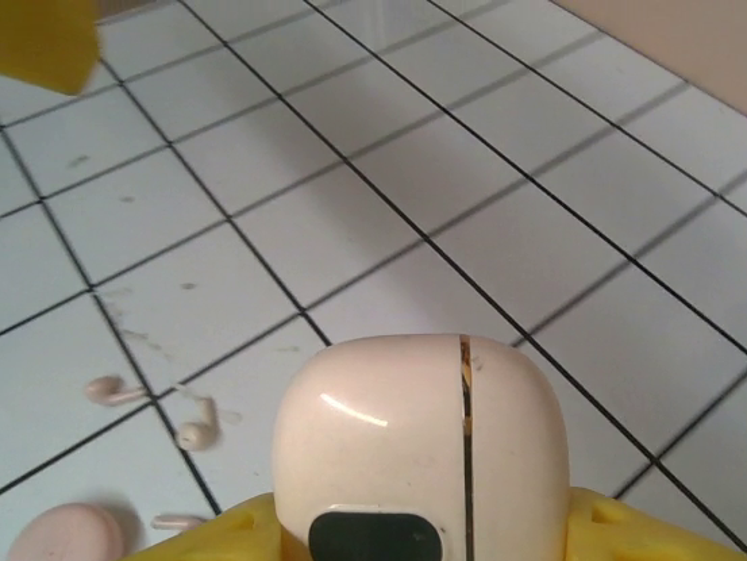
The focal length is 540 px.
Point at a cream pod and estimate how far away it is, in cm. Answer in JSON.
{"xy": [420, 476], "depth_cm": 7.0}
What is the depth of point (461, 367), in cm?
7.3
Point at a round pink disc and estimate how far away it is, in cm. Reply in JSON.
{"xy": [73, 540], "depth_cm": 25.2}
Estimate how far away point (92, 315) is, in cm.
33.4
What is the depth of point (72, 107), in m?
0.443
